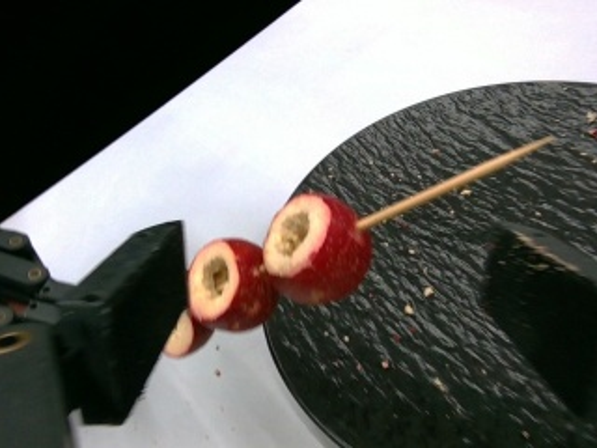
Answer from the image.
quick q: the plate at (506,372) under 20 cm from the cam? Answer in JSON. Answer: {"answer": true}
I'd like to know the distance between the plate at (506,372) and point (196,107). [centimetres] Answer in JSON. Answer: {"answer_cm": 39.6}
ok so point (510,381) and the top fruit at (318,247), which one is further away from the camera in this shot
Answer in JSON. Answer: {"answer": "point (510,381)"}
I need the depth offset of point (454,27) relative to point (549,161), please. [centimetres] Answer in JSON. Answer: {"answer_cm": 14.7}
